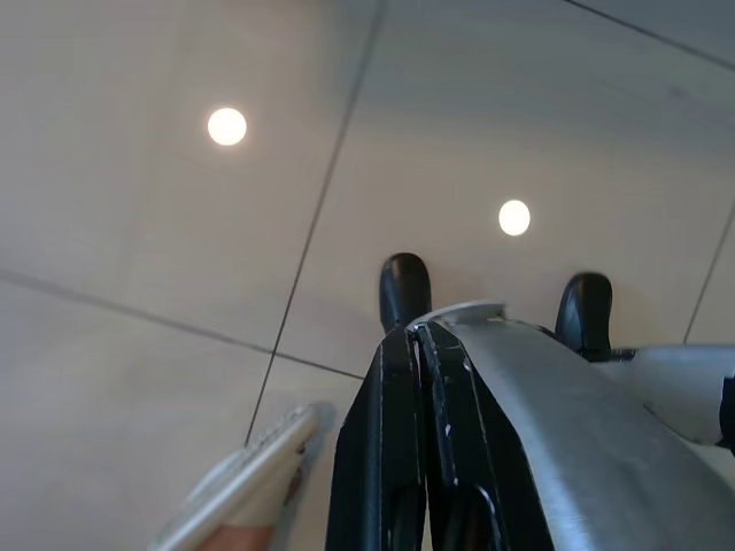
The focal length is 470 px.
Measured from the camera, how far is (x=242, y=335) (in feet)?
2.078

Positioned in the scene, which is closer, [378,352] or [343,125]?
[378,352]

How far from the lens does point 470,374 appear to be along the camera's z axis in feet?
0.267

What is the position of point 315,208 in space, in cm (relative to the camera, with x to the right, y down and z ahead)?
(-8.6, -8.6, 63.8)

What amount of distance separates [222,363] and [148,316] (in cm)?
11.8

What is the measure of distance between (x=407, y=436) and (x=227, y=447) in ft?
2.060

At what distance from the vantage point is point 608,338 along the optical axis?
0.643 m

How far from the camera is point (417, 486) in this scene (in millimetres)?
66

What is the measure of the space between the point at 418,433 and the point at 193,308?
0.612 metres

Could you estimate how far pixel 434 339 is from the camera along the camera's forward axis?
0.299 feet

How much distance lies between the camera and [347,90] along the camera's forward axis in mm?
632

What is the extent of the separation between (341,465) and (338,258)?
57.6 cm

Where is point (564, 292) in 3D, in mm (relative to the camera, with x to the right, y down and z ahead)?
(269, 31, 672)

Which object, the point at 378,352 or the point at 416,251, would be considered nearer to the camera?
the point at 378,352

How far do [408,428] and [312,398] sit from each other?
1.974 feet

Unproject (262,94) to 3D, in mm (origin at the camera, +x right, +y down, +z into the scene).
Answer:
(-156, -236, 621)

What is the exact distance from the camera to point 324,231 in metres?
0.641

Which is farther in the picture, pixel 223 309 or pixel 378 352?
pixel 223 309

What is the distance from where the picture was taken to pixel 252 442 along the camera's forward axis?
627 millimetres

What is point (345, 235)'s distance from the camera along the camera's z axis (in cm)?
64.4
